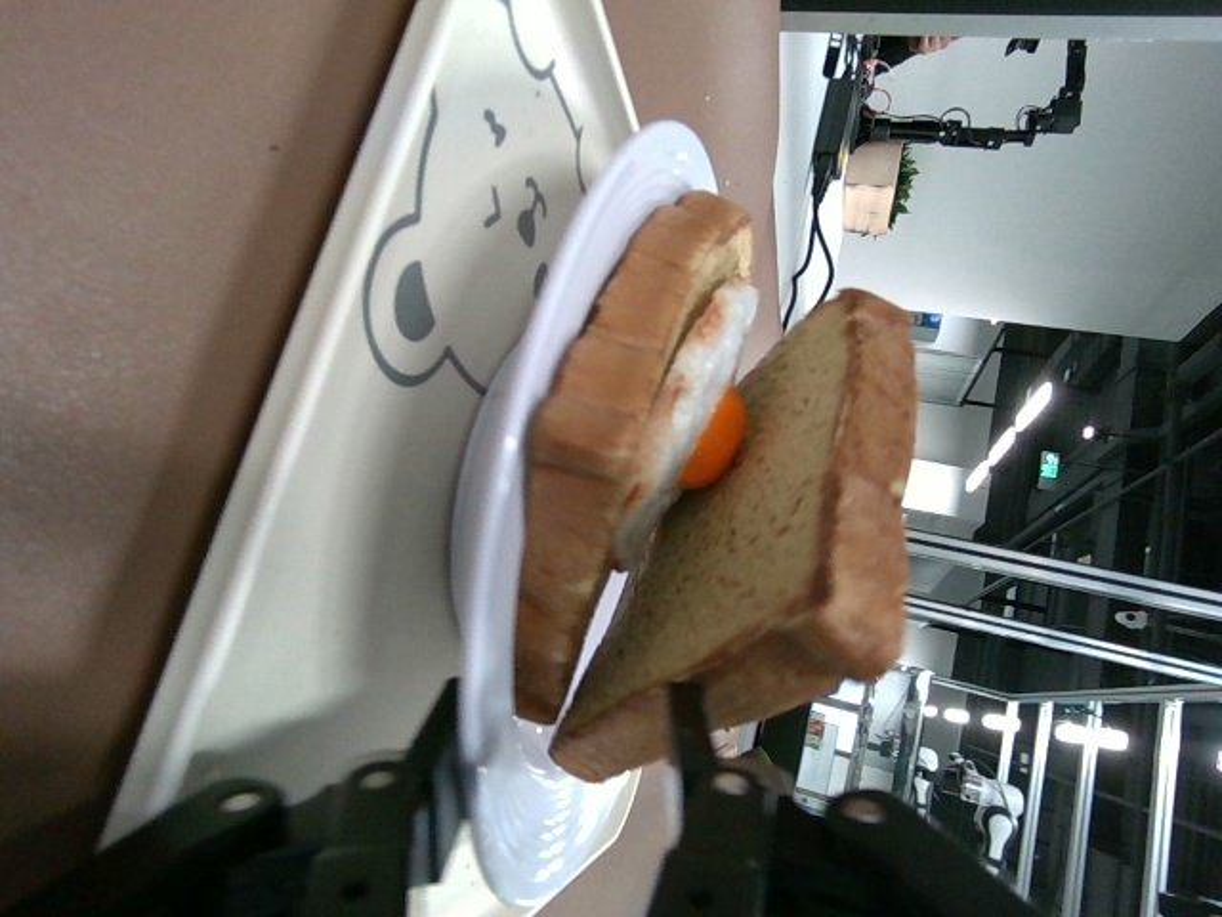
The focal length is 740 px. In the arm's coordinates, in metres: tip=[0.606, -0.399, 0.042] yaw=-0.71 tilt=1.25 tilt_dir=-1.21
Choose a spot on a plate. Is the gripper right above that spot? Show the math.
Plate: pixel (537, 820)
Where the gripper would land: (521, 731)
Gap right in the picture ≈ -0.002 m
Gap up in the picture ≈ -0.030 m
Picture right, in the arm's axes = (cos(yaw), sin(yaw)) = (cos(-0.71), sin(-0.71)) = (0.758, -0.652)
Picture up, in the arm's axes = (-sin(yaw), cos(yaw)) = (0.652, 0.758)
Move = gap right × picture right + gap up × picture up = -0.002 × (0.758, -0.652) + (-0.030) × (0.652, 0.758) = (-0.021, -0.021) m
New position = tip + move = (0.606, -0.399) + (-0.021, -0.021) = (0.585, -0.420) m
Length of the move = √((-0.021)² + (-0.021)²) = 0.030 m
Lined up (within 0.02 m)? 0.030 ≥ 0.02, so no
